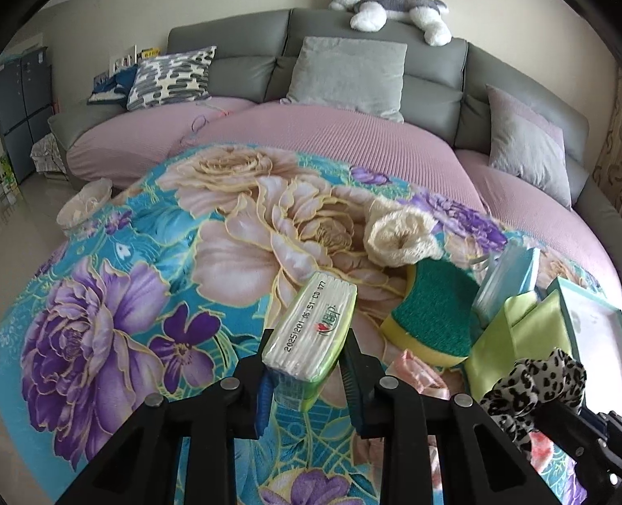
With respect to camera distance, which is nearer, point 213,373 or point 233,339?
point 213,373

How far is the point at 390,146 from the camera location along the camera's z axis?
1.699 ft

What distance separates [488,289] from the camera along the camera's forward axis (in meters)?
0.180

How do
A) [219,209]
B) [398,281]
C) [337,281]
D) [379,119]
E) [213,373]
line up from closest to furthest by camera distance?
[337,281], [213,373], [398,281], [219,209], [379,119]

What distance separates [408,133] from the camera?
632mm

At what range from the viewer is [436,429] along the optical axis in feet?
0.195

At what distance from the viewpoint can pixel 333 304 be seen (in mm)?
98

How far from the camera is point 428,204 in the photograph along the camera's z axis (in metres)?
0.355

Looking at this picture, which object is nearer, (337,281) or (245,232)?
(337,281)

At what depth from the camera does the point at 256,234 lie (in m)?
0.258

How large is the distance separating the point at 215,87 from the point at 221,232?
3.389 ft

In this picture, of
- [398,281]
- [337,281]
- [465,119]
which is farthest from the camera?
[465,119]

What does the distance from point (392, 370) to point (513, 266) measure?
0.491 feet

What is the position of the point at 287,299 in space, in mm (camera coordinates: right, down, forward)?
(-21, 41, 216)

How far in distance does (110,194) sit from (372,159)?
0.836 m

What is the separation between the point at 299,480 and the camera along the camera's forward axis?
0.364ft

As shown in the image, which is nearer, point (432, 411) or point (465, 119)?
point (432, 411)

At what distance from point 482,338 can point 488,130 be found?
3.063 ft

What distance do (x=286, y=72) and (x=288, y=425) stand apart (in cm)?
113.3

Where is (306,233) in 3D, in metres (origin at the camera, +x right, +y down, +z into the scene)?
(-0.005, -0.021, 0.273)

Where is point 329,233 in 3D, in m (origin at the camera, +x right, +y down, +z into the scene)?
(0.021, -0.021, 0.277)

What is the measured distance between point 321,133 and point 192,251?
1.370 feet

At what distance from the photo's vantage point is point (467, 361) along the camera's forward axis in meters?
0.170
